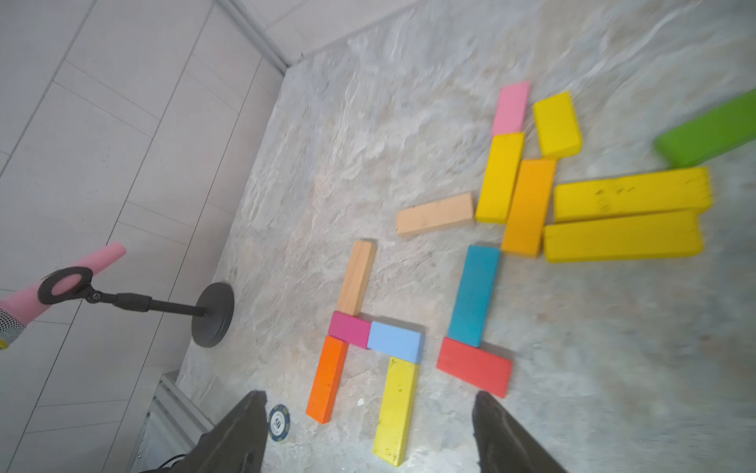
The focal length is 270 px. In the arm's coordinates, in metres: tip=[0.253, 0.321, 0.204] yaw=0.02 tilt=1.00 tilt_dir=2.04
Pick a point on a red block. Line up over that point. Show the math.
Red block: pixel (484, 370)
Going straight down, the gripper lands at: (479, 384)
Gap right in the image: about 0.006 m
Gap up in the image: about 0.011 m
Image right, in the arm's axes = (cos(yaw), sin(yaw)) = (cos(0.02), sin(0.02)) = (1.000, 0.020)
Image up, in the arm's axes = (-sin(yaw), cos(yaw)) = (-0.020, 1.000)
Move = gap right * image right + gap up * image up = 0.006 * (1.000, 0.020) + 0.011 * (-0.020, 1.000) = (0.006, 0.011) m
Goal = tip + move = (0.253, 0.321) + (0.006, 0.011) = (0.259, 0.332) m
Length of the move = sqrt(0.006^2 + 0.011^2) = 0.013 m
Lined up to begin with (within 0.02 m)? 0.013 < 0.02, so yes
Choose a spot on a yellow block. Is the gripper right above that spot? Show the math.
Yellow block: pixel (655, 235)
Going straight down, the gripper lands at: (479, 384)
Gap right in the image: about 0.140 m
Gap up in the image: about 0.099 m
Image right, in the arm's axes = (cos(yaw), sin(yaw)) = (cos(0.02), sin(0.02)) = (1.000, 0.020)
Image up, in the arm's axes = (-sin(yaw), cos(yaw)) = (-0.020, 1.000)
Move = gap right * image right + gap up * image up = 0.140 * (1.000, 0.020) + 0.099 * (-0.020, 1.000) = (0.138, 0.102) m
Goal = tip + move = (0.253, 0.321) + (0.138, 0.102) = (0.391, 0.423) m
Length of the move = sqrt(0.138^2 + 0.102^2) = 0.172 m
Lined up (within 0.02 m)? 0.172 >= 0.02, so no
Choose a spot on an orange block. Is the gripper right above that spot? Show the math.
Orange block: pixel (523, 233)
Going straight down, the gripper lands at: (479, 384)
Gap right in the image: about 0.057 m
Gap up in the image: about 0.120 m
Image right, in the arm's axes = (cos(yaw), sin(yaw)) = (cos(0.02), sin(0.02)) = (1.000, 0.020)
Image up, in the arm's axes = (-sin(yaw), cos(yaw)) = (-0.020, 1.000)
Move = gap right * image right + gap up * image up = 0.057 * (1.000, 0.020) + 0.120 * (-0.020, 1.000) = (0.055, 0.121) m
Goal = tip + move = (0.253, 0.321) + (0.055, 0.121) = (0.308, 0.442) m
Length of the move = sqrt(0.055^2 + 0.121^2) = 0.133 m
Lined up (within 0.02 m)? 0.133 >= 0.02, so no
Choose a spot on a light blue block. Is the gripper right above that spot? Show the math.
Light blue block: pixel (481, 263)
Going straight down, the gripper lands at: (479, 384)
Gap right in the image: about 0.017 m
Gap up in the image: about 0.101 m
Image right, in the arm's axes = (cos(yaw), sin(yaw)) = (cos(0.02), sin(0.02)) = (1.000, 0.020)
Image up, in the arm's axes = (-sin(yaw), cos(yaw)) = (-0.020, 1.000)
Move = gap right * image right + gap up * image up = 0.017 * (1.000, 0.020) + 0.101 * (-0.020, 1.000) = (0.015, 0.101) m
Goal = tip + move = (0.253, 0.321) + (0.015, 0.101) = (0.268, 0.422) m
Length of the move = sqrt(0.015^2 + 0.101^2) = 0.102 m
Lined up (within 0.02 m)? 0.102 >= 0.02, so no
